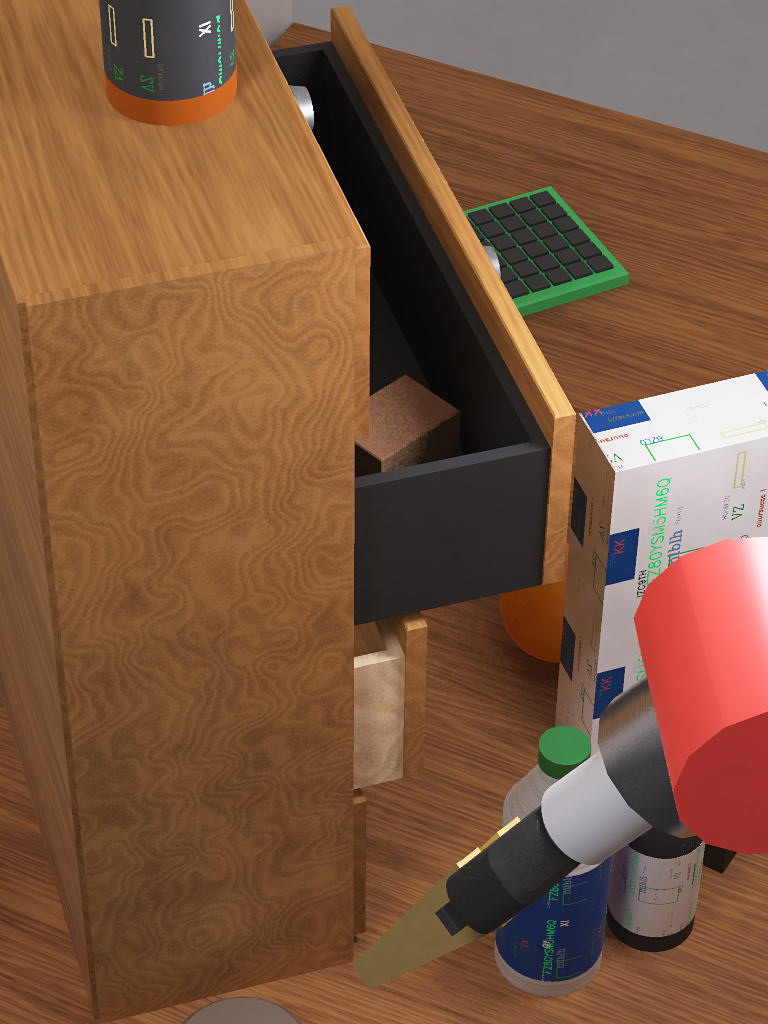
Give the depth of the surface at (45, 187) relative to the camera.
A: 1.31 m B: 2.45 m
A: 1.31 m
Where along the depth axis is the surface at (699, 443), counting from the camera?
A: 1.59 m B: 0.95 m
A: 1.59 m
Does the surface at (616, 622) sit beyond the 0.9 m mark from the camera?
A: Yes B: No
A: Yes
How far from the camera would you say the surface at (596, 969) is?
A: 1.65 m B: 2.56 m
A: 1.65 m
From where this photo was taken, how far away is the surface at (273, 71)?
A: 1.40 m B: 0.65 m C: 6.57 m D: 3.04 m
A: 1.40 m
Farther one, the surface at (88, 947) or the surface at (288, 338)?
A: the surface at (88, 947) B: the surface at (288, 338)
A: the surface at (88, 947)
